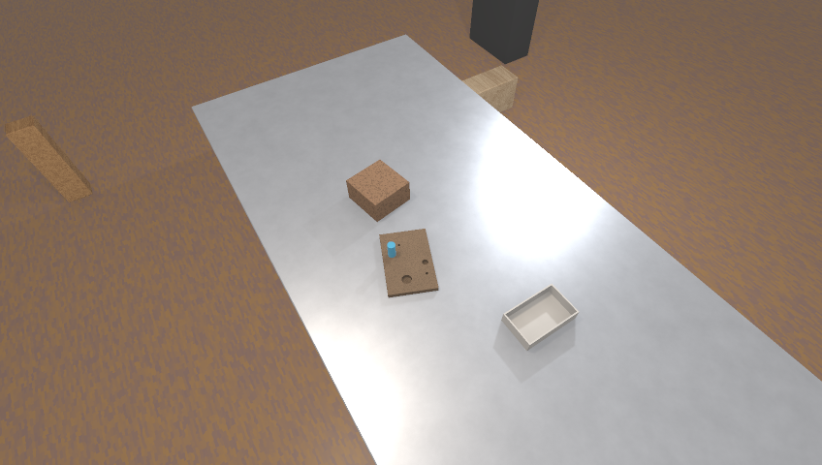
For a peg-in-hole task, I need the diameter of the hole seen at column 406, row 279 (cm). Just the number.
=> 2.4
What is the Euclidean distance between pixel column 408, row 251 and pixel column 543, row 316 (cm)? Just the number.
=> 34.6
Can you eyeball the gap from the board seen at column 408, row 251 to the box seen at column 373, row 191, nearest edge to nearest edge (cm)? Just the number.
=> 5.0
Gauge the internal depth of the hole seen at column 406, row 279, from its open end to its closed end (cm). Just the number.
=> 1.0
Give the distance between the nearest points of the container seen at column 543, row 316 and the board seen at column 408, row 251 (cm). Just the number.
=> 15.6
